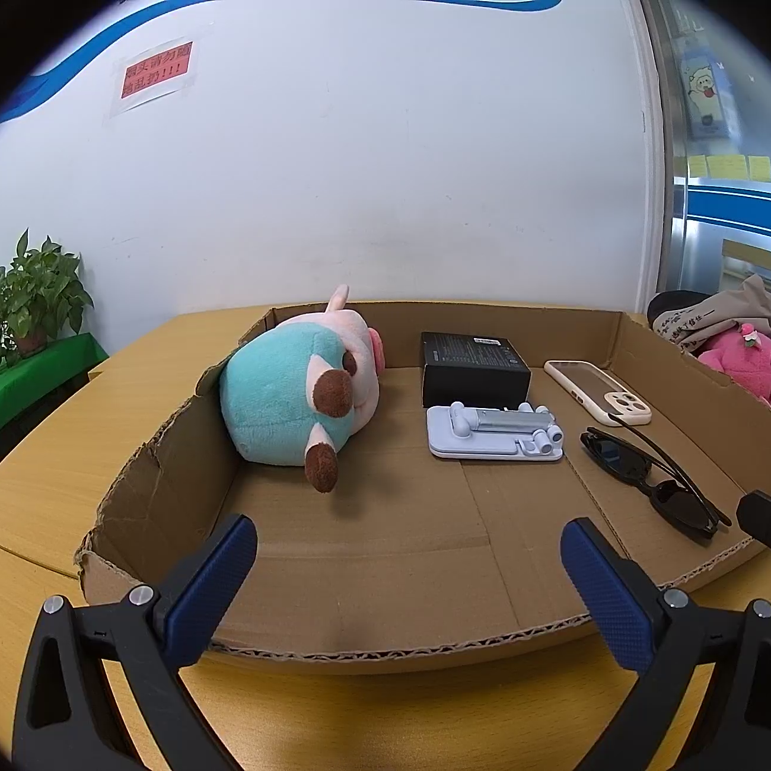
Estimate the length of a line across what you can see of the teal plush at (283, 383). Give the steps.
Real span ~ 9.3 cm
Edge pixels: (277, 325), (293, 465)
Span in the image = sqrt((293 - 277)**2 + (465 - 325)**2) = 141 px
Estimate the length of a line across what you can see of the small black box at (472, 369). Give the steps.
Real span ~ 9.8 cm
Edge pixels: (423, 369), (529, 371)
Span in the image = sqrt((529 - 423)**2 + (371 - 369)**2) = 106 px
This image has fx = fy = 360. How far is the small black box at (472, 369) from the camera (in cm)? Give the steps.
Distance from the camera = focal length * real span / span in the image = 360 * 9.8 / 106 = 33.3 cm
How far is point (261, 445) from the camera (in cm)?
21.8
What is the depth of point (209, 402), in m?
0.213
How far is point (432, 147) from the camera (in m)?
0.683
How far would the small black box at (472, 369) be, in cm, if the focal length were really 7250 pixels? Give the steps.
Distance from the camera = focal length * real span / span in the image = 7250 * 9.8 / 106 = 670.3 cm
